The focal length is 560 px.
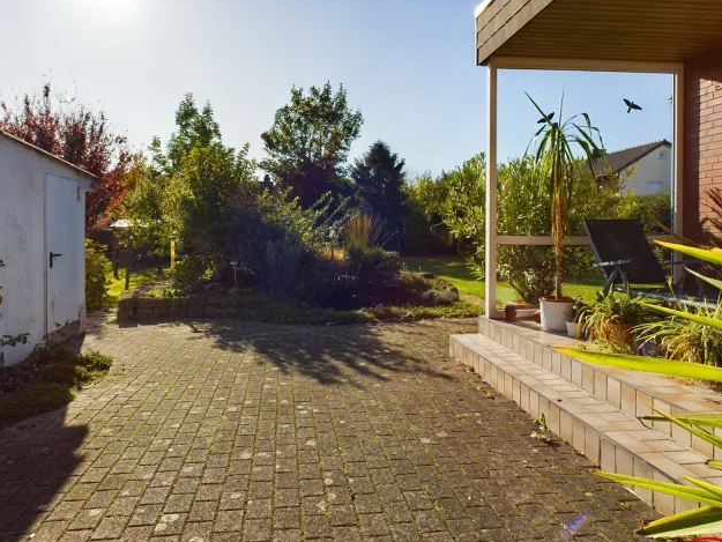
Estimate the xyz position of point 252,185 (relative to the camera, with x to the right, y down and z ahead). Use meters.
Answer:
(-2.08, -1.63, 10.46)

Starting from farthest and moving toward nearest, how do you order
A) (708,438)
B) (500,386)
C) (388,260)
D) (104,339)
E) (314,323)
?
(388,260) → (314,323) → (104,339) → (500,386) → (708,438)

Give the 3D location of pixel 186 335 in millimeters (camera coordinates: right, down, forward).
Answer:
(-2324, 857, 7332)

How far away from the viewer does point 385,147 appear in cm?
2876

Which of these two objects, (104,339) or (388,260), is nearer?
(104,339)

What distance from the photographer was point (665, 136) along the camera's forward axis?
20.5 ft

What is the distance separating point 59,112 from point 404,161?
20699mm

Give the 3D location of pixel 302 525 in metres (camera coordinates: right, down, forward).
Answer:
(-0.27, 1.13, 2.51)

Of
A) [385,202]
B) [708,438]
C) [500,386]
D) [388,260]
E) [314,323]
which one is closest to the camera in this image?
[708,438]

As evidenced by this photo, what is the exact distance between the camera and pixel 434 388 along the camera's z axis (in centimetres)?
481

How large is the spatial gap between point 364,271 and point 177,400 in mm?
6523

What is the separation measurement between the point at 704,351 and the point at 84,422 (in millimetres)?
4028

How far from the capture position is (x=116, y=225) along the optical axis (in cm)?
1409

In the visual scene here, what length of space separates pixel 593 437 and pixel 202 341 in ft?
16.1

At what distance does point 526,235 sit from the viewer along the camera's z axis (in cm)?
665

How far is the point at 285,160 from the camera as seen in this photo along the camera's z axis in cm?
2878

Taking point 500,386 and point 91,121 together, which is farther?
point 91,121

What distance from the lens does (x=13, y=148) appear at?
513cm

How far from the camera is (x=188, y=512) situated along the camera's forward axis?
102 inches

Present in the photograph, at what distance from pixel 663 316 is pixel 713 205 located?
1991 millimetres

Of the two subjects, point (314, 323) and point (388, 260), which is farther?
point (388, 260)

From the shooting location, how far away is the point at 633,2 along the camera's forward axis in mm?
4410

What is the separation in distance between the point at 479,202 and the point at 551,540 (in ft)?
19.1
